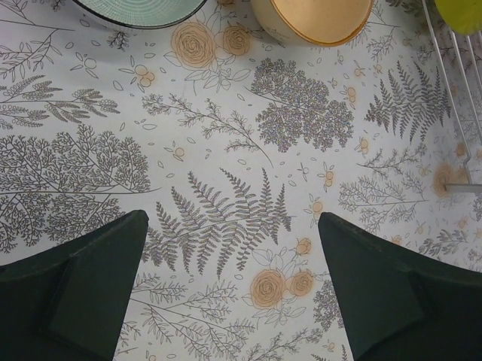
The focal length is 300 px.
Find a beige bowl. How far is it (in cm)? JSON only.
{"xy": [321, 22], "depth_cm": 27.0}
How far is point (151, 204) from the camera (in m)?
0.244
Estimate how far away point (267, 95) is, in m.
0.282
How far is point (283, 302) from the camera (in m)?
0.301
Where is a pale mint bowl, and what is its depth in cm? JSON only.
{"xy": [123, 15], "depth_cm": 21.0}
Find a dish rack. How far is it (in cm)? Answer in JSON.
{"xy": [471, 187], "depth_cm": 37.5}
